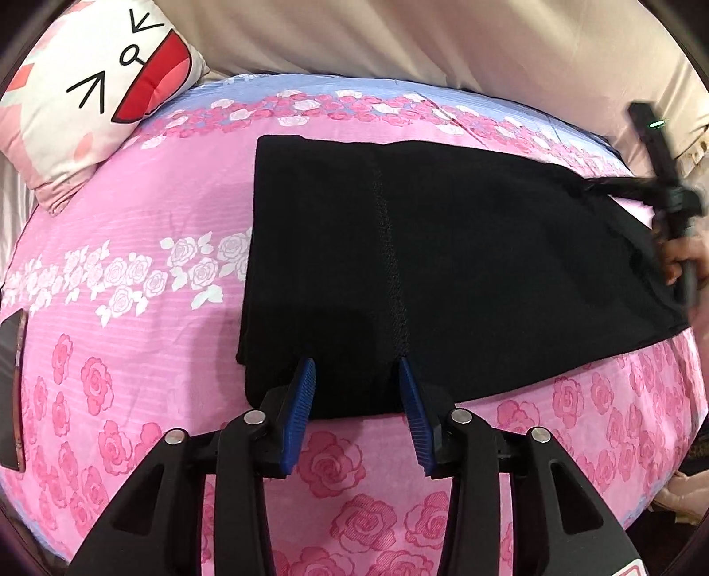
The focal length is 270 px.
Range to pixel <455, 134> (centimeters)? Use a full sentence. The photo places pixel <455, 134> at a depth of 29.2 cm.
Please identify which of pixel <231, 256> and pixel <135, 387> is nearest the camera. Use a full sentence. Between pixel <135, 387> and pixel <231, 256>, the nearer to the camera turns out to be pixel <135, 387>.
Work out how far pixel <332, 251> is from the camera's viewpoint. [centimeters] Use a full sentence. The z-distance from the camera to pixel <332, 251> is 15.6 cm.
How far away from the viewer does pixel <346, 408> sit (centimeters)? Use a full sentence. Pixel <346, 408> has a depth from the camera of 12.5 cm.
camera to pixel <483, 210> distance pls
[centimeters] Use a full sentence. The photo places pixel <483, 210> at a depth of 18.6 cm.
